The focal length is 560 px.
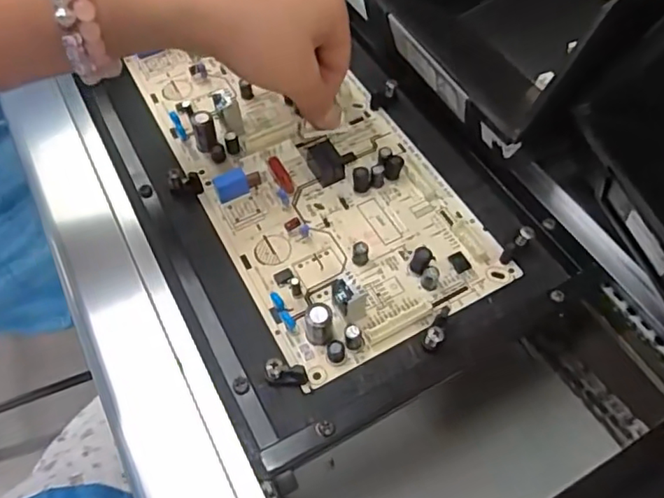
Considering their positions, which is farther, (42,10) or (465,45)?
(465,45)

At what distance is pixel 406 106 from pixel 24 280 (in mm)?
446

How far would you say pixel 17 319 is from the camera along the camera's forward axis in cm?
62.8

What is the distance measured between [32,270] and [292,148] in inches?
14.95

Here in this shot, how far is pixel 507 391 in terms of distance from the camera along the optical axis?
37.4cm

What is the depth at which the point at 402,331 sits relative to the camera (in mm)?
279

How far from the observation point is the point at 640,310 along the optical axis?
28.8cm

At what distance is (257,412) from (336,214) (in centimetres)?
12.0

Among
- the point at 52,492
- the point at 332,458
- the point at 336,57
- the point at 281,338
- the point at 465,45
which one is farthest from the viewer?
the point at 52,492

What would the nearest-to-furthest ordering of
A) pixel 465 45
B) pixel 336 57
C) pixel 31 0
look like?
pixel 31 0 < pixel 336 57 < pixel 465 45

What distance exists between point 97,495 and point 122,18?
1.253ft

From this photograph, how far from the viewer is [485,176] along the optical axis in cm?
33.2

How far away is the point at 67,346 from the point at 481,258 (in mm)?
1086

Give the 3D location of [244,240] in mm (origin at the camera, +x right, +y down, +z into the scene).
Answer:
(-48, -4, 310)

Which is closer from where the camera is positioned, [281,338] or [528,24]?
[281,338]

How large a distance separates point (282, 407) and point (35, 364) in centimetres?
106.7

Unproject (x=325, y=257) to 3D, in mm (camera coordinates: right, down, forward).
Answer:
(-3, 4, 303)

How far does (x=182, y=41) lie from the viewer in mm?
253

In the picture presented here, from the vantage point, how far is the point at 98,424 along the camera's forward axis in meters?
0.516

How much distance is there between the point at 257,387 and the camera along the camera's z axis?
0.870 feet

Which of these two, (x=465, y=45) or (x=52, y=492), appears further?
(x=52, y=492)

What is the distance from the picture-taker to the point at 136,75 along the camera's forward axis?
381mm

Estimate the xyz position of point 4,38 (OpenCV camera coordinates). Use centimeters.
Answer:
(-13.2, -8.5, 22.4)
